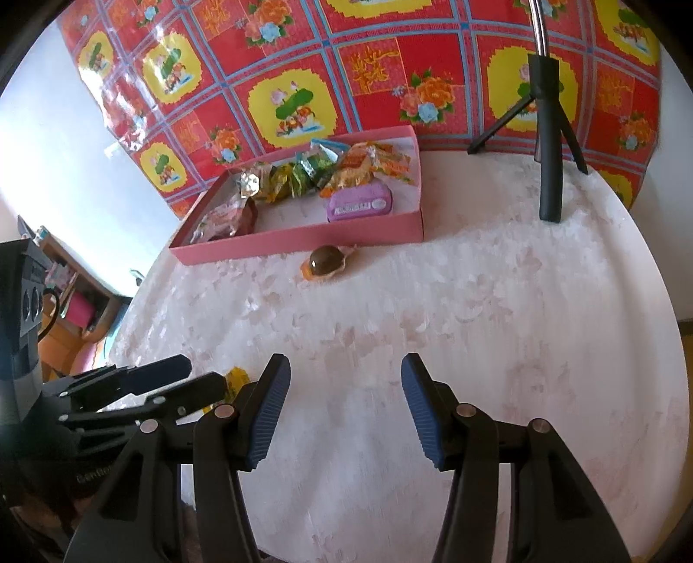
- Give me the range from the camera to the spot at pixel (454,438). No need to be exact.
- roughly 66 mm
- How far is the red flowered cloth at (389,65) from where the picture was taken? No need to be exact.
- roughly 207 mm
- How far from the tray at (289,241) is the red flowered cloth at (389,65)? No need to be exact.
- roughly 220 mm
